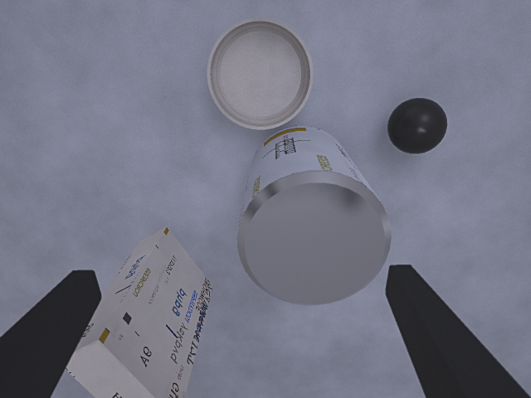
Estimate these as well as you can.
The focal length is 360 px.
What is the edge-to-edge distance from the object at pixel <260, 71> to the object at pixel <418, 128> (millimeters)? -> 56mm
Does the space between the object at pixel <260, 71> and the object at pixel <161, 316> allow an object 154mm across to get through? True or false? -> false
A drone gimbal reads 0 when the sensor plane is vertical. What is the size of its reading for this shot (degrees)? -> 67 deg
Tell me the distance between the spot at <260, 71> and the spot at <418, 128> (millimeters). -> 107mm
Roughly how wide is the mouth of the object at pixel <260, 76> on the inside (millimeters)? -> 64mm
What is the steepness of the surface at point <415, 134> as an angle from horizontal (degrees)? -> 22 deg
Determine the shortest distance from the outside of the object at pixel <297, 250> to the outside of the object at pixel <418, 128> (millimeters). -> 29mm
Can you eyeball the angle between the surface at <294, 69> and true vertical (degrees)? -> 90 deg
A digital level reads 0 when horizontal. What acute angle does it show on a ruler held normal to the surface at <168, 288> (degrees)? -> 0 deg
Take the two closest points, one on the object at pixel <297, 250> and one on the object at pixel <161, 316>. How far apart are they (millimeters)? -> 77mm
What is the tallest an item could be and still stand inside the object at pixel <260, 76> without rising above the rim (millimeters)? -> 12mm
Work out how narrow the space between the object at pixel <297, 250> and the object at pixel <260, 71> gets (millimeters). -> 5mm
